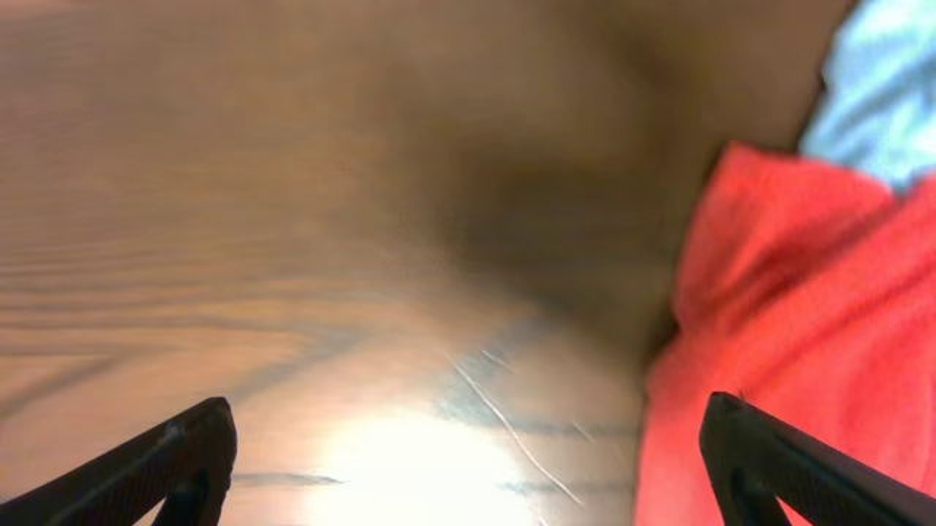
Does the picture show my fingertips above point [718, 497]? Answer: yes
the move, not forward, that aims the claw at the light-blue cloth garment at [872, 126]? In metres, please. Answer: right: 0.17, then up: 0.04
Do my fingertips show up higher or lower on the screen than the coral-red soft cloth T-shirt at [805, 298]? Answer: lower
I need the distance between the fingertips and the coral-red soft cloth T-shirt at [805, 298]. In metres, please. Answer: 0.17
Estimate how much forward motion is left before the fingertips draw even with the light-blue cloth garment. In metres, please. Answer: 0.13
